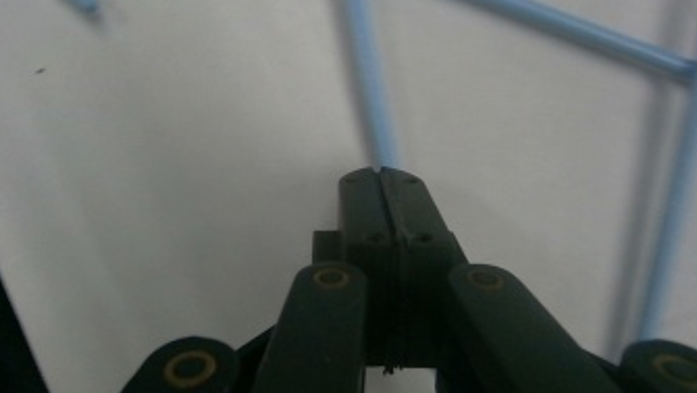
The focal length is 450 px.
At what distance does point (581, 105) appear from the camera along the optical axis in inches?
4.68

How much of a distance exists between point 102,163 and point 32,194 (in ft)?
0.072

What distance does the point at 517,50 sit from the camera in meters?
0.119

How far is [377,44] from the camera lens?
12.0 centimetres

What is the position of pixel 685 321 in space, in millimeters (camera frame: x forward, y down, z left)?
(117, 32, -86)

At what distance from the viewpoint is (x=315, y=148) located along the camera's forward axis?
0.120m

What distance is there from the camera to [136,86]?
4.78 inches

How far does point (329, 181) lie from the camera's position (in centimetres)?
12.0

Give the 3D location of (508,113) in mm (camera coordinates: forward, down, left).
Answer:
(119, -22, -42)

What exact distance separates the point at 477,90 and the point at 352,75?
0.109 ft

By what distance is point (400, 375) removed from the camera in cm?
11.9

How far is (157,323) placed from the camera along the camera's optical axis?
0.121m

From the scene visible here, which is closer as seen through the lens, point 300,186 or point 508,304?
point 508,304

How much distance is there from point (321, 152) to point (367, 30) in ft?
0.116

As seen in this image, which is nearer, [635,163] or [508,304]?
[508,304]

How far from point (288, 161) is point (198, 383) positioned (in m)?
0.075

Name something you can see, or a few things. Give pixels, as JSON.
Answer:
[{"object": "blue wire", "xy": [365, 69]}]
